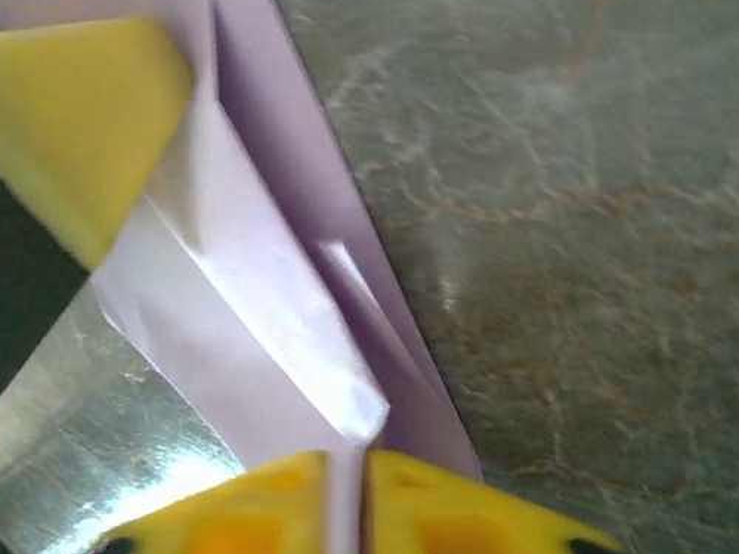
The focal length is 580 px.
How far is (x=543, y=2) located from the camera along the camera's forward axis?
2.54 inches

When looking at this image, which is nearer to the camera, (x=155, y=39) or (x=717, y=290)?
(x=717, y=290)

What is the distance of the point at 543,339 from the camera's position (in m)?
0.080

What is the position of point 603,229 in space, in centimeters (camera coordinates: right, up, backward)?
(2.8, 0.6, -7.0)

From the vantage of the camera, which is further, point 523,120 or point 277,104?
point 277,104

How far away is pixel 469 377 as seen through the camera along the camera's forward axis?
0.090 m

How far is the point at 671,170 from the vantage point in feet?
0.209

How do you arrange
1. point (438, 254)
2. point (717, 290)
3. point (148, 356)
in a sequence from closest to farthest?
point (717, 290) < point (438, 254) < point (148, 356)

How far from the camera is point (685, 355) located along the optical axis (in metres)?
0.070

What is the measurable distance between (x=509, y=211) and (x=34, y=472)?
0.263m

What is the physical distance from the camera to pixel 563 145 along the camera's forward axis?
0.227 feet

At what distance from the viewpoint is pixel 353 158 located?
0.088 m

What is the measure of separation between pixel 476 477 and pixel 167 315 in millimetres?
80

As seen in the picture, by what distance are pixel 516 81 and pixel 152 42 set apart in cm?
6.0

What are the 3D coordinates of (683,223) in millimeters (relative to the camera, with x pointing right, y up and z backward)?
(35, 6, -65)

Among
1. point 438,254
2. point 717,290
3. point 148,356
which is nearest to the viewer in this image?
point 717,290

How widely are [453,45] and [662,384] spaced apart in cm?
5.0

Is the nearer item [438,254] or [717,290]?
[717,290]

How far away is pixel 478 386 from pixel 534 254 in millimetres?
24

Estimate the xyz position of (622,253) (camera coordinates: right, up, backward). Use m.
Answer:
(0.030, 0.003, -0.070)

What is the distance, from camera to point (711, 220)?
0.207ft

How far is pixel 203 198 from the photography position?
11.0 cm

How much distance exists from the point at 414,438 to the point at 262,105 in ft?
0.203
